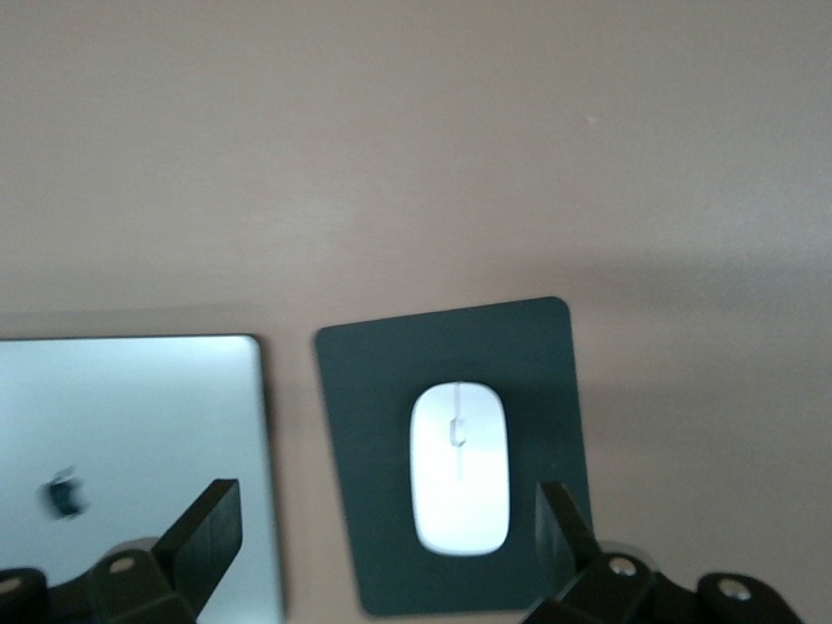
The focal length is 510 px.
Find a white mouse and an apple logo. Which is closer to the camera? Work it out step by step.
White mouse: pixel (458, 421), depth ≈ 30.8 cm
Apple logo: pixel (61, 490), depth ≈ 34.7 cm
Comparison: 30.8 < 34.7
Closer to the camera: white mouse
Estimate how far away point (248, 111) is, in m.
0.31
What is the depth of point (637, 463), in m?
0.32
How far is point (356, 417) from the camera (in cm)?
32.9
